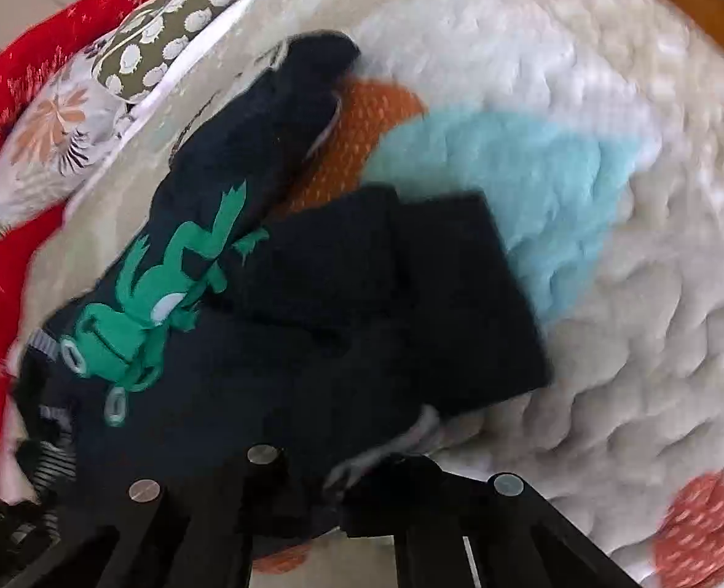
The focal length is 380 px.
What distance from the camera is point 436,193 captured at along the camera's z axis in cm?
12.2

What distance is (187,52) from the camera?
1.202 feet

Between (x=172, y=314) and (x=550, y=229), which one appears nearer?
(x=550, y=229)

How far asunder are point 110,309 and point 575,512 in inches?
8.60

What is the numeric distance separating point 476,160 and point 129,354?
197 mm

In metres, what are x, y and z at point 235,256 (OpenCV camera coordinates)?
(-0.050, -0.015, 0.142)

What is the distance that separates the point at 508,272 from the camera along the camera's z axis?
0.10 meters

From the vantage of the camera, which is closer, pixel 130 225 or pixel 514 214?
pixel 514 214

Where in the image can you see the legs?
(420,287)

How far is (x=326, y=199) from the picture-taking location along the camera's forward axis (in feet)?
0.47

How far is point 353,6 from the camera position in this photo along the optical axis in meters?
0.19

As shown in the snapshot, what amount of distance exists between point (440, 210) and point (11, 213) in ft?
2.36

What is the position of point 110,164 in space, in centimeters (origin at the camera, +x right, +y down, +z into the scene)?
(-33.3, -17.4, 40.4)

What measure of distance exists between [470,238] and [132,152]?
40.0 cm

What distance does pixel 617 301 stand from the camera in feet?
0.28

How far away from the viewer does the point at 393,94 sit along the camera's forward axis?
13.9cm

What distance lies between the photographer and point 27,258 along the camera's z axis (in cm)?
49.0

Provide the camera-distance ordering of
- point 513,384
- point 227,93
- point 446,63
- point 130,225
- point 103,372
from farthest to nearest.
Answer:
point 130,225 > point 227,93 > point 103,372 > point 446,63 > point 513,384
